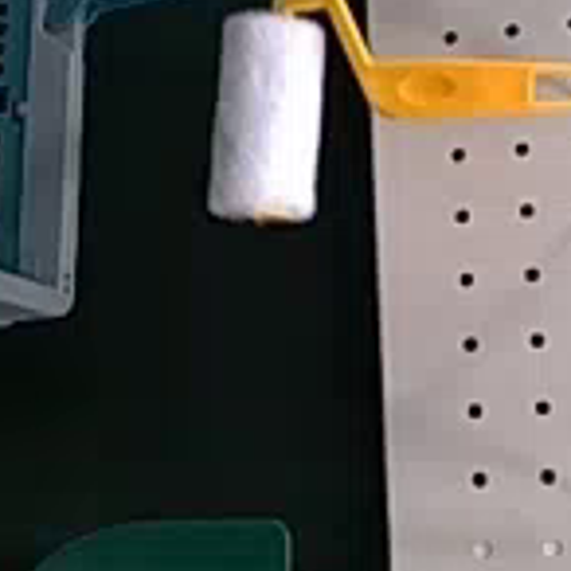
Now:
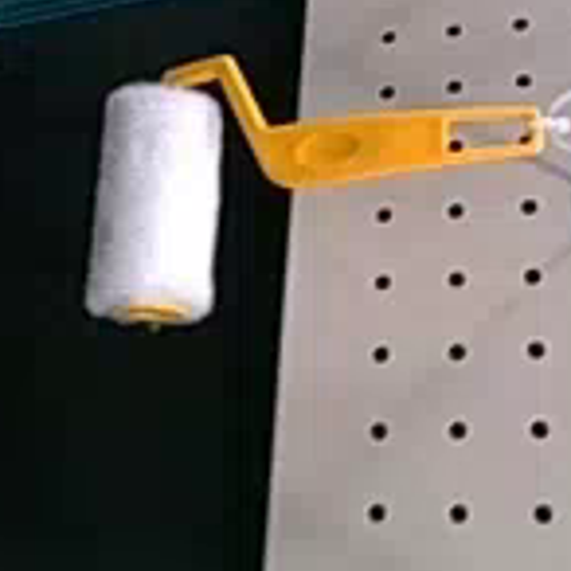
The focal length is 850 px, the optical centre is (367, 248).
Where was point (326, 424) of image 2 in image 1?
[425, 341]
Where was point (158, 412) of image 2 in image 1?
[271, 335]
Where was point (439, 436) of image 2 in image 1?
[522, 345]
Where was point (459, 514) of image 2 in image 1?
[543, 408]
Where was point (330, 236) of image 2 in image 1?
[411, 175]
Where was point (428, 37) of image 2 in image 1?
out of view
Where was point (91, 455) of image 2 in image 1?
[217, 374]
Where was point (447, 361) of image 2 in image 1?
[524, 283]
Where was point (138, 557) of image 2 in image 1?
[271, 455]
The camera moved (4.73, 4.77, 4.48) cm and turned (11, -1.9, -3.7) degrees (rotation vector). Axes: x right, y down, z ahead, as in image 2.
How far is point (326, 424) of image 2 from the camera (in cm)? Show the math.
In image 1: (425, 341)
Lens distortion: small
With the camera's turn undone = (425, 341) rotated by (-11, 1.9, 3.7) degrees = (445, 517)
Parallax in x = 445 - 326 = 119 px
Pixels from centre = 445 - 367 = 78 px
Depth = (focal length * move right - pixels from centre * move ahead) / parallax = (850 * 4.73 - 78 * 4.48) / 119 = (4020.5 - 349.44) / 119 = 3671.06 / 119 = 30.8 cm
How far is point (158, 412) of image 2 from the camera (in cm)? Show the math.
In image 1: (271, 335)
Lens distortion: small
With the camera's turn undone = (271, 335) rotated by (-11, 1.9, 3.7) degrees = (285, 499)
Parallax in x = 285 - 158 = 127 px
Pixels from centre = 285 - 367 = -82 px
Depth = (focal length * move right - pixels from centre * move ahead) / parallax = (850 * 4.73 - (-82) * 4.48) / 127 = (4020.5 - (-367.36)) / 127 = 4387.86 / 127 = 34.6 cm
